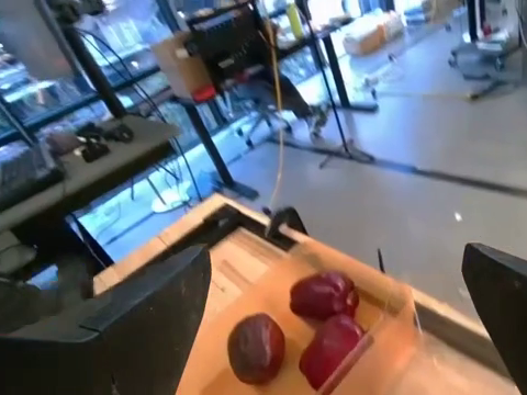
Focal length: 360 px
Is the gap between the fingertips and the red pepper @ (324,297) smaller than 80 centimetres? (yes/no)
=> yes
